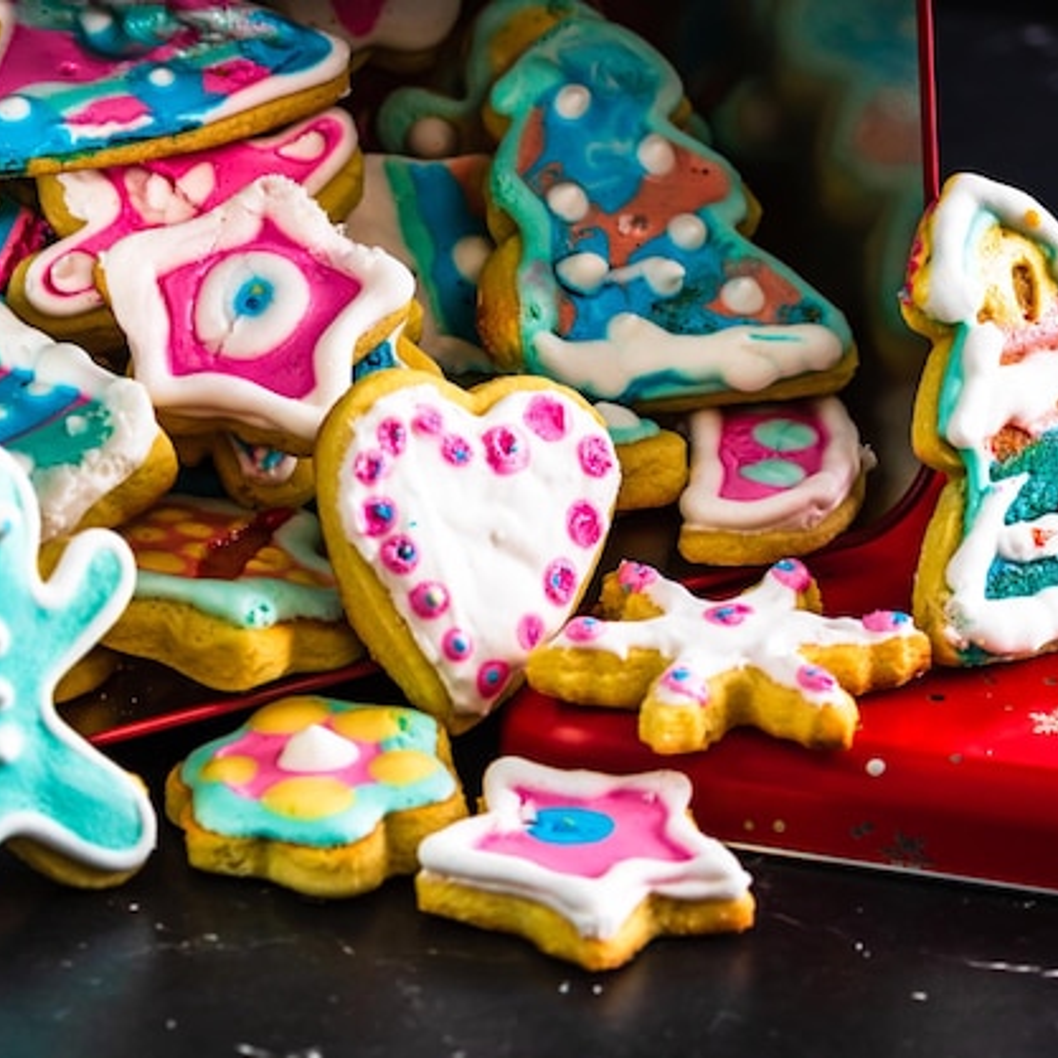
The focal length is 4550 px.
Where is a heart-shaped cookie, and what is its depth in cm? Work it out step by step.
Position in the image: (463, 526)
Endpoints: (447, 726), (473, 389)
Span in pixels = √((473 - 447)² + (726 - 389)²) = 338 px
Real span ≈ 5.9 cm
Depth = focal length × real span / span in pixels = 4550 × 5.9 / 338 = 79.4 cm
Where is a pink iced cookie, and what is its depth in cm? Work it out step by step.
Position in the image: (726, 658)
Endpoints: (534, 653), (924, 663)
Span in pixels = √((924 - 534)² + (663 - 653)²) = 390 px
Real span ≈ 6.6 cm
Depth = focal length × real span / span in pixels = 4550 × 6.6 / 390 = 77.0 cm
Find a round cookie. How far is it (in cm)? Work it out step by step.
Position in the image: (315, 795)
Endpoints: (168, 813), (457, 780)
Span in pixels = √((457 - 168)² + (813 - 780)²) = 291 px
Real span ≈ 4.8 cm
Depth = focal length × real span / span in pixels = 4550 × 4.8 / 291 = 75.1 cm
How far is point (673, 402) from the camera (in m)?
0.853
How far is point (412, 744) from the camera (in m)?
0.765
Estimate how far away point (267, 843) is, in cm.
74.0
